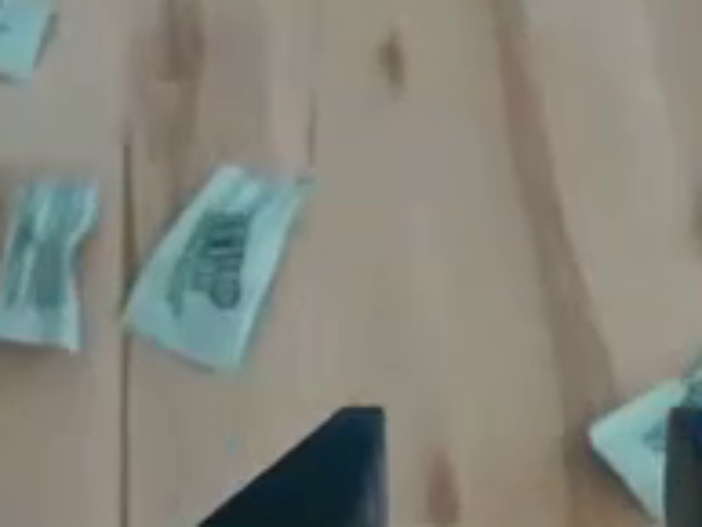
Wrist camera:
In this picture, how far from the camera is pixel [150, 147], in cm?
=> 35.4 cm
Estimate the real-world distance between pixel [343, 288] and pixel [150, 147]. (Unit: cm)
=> 7.2 cm
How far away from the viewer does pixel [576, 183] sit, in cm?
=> 37.0 cm
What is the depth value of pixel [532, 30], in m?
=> 0.398 m
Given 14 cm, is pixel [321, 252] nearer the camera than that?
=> no
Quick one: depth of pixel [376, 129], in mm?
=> 369 mm
